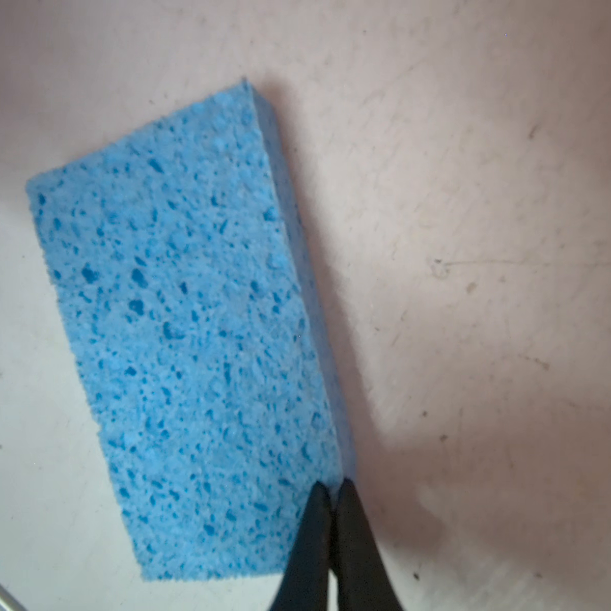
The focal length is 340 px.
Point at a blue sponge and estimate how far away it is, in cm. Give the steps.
Location: (169, 225)
Opposite edges: (143, 127), (260, 574)
Size in the image = sqrt((260 - 143)^2 + (574 - 127)^2) = 462 px
Physical size: about 11.8 cm
Depth = focal length * physical size / size in the image = 340 * 11.8 / 462 = 8.7 cm
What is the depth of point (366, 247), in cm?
9.2
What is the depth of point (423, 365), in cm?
9.2
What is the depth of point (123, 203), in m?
0.09
